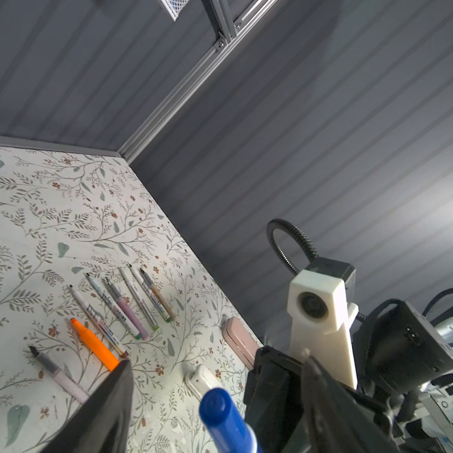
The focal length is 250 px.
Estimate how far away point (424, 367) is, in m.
0.209
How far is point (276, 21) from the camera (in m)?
0.677
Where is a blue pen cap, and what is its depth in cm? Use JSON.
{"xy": [229, 431], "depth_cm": 10.0}
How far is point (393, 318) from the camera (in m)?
0.233
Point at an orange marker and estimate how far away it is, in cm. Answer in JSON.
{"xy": [91, 340], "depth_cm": 35.4}
